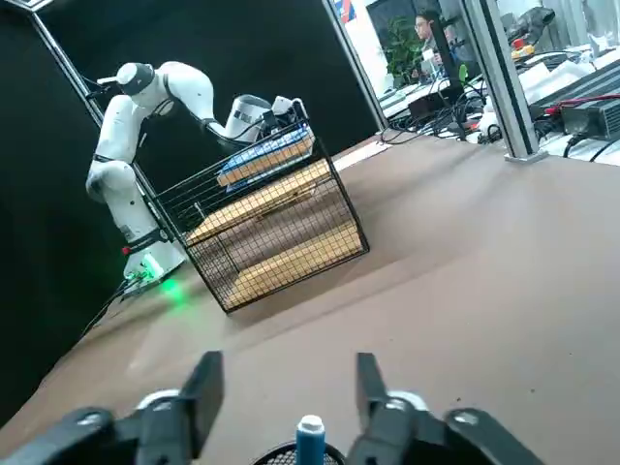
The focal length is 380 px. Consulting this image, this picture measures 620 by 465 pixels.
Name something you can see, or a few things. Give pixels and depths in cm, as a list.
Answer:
- blue marker (310, 429): 16.4 cm

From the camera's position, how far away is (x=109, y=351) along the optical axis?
0.836m

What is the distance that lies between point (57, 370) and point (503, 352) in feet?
3.208

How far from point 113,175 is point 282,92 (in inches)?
34.86

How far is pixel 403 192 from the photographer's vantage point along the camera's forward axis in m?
0.860

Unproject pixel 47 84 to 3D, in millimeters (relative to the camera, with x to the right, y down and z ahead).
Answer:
(-1007, -572, 1423)

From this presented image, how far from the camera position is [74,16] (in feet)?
5.117

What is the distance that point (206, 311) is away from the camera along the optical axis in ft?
2.529

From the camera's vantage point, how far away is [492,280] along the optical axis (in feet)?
1.401

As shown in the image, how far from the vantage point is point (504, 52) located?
0.640 meters

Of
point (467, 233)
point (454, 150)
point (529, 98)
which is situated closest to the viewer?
point (467, 233)

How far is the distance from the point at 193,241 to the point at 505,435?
632 mm

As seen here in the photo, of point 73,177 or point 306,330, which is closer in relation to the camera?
point 306,330

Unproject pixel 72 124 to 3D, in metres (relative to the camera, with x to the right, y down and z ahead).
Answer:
(-0.932, -0.428, 1.450)

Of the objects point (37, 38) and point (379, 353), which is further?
point (37, 38)

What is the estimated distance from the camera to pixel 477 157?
831 mm

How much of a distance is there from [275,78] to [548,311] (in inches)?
62.96

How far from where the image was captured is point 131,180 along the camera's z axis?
1.163 m
